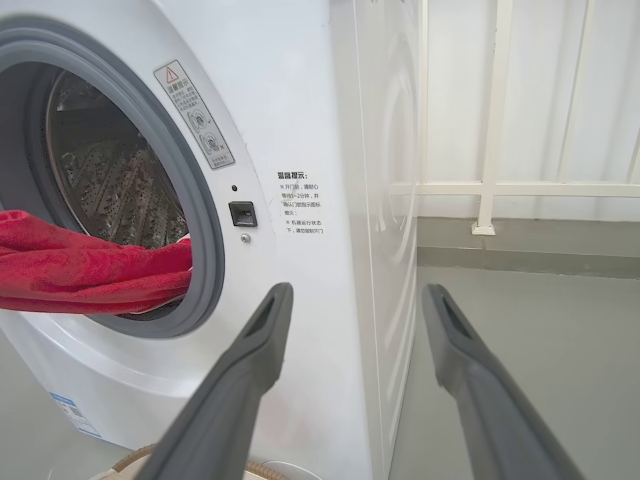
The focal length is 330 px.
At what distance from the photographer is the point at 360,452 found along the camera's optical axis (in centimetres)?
35.5

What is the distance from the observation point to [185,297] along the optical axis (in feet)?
1.223

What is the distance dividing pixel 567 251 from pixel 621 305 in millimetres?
214

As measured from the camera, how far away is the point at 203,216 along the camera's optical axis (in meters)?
0.309

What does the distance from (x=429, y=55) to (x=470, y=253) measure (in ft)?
2.198

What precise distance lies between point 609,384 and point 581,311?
10.30 inches

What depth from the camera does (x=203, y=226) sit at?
314 mm

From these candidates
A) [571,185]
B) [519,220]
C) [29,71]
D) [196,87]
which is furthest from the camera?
[519,220]

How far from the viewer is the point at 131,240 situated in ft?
2.247

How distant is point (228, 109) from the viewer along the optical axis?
0.783 ft

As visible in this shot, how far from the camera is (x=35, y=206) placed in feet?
1.523

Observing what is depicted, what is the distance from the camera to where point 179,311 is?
0.382 m

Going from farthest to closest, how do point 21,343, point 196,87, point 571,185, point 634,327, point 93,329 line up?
point 571,185, point 634,327, point 21,343, point 93,329, point 196,87

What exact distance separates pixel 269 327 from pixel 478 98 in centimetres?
125.3

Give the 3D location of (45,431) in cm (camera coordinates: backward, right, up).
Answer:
(-69.3, -59.7, -41.4)

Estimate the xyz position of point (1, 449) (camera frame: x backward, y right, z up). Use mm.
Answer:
(-665, -673, -439)

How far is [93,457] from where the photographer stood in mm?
623

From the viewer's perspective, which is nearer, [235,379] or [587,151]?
[235,379]

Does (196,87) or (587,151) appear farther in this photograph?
(587,151)

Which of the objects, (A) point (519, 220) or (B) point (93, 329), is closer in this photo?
(B) point (93, 329)

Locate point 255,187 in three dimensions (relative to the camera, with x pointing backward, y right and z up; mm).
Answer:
(-279, -54, 43)

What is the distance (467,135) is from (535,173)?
0.916 feet

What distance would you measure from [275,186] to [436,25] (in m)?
1.127
